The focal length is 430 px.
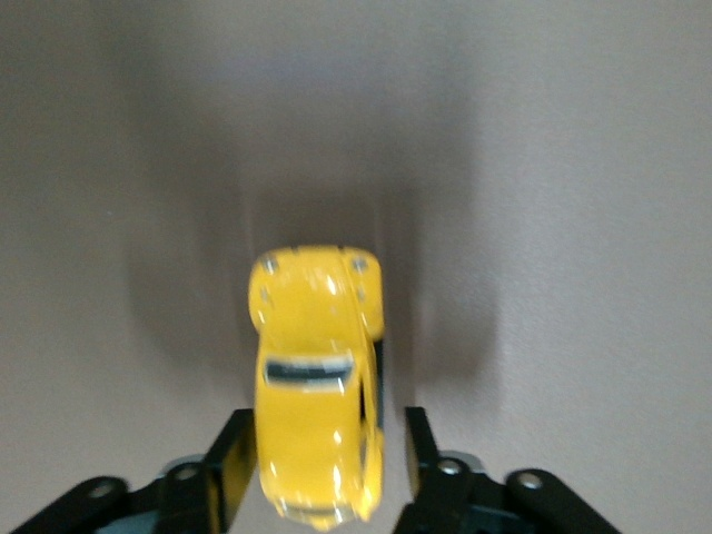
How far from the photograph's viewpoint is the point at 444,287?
15.5cm

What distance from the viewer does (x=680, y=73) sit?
0.14m

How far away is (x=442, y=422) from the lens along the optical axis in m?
0.16

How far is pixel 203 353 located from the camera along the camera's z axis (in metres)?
0.17

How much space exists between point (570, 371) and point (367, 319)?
79mm

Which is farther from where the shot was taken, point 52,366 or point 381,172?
point 52,366

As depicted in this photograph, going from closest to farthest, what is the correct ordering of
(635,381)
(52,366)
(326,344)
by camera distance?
(326,344)
(635,381)
(52,366)

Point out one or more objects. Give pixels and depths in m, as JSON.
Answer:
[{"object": "car", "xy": [317, 389], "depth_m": 0.126}]

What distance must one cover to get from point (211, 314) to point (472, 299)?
0.10 meters

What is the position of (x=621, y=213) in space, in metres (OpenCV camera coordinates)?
(0.090, -0.019, 0.146)

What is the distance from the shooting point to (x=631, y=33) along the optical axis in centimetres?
13.8

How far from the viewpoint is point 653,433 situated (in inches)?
6.13

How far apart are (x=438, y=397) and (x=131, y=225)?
5.23 inches

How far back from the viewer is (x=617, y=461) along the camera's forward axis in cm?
15.8

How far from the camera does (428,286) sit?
15.6cm

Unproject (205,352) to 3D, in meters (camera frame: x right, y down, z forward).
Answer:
(-0.060, 0.032, 0.167)

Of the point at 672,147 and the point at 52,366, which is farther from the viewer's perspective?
the point at 52,366
